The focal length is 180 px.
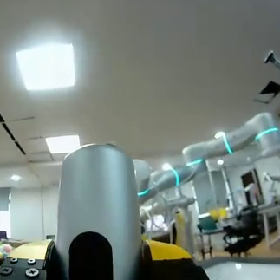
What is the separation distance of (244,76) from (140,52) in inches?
69.68

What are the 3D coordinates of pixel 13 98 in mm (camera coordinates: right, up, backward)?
(-1577, 596, -1912)

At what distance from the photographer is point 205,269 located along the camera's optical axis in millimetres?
552

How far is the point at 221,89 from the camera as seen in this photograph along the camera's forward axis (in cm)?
275.4

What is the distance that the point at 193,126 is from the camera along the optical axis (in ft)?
12.07

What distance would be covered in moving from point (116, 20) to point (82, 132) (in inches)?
79.86

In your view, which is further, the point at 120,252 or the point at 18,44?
the point at 18,44

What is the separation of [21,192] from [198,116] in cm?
477.5

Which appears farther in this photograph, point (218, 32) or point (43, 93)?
point (43, 93)

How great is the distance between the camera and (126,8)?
1.40 m

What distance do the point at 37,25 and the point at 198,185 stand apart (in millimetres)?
5841

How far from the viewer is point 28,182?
4162 mm

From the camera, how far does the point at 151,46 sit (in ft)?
6.15

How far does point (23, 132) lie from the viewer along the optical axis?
2568 millimetres

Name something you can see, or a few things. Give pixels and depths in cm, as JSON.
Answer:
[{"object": "probe", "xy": [98, 236], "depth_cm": 7.5}]

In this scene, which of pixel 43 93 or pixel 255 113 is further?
pixel 255 113

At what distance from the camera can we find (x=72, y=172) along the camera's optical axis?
95mm

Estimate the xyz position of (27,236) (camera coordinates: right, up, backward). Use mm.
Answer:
(-2839, -2496, -3592)
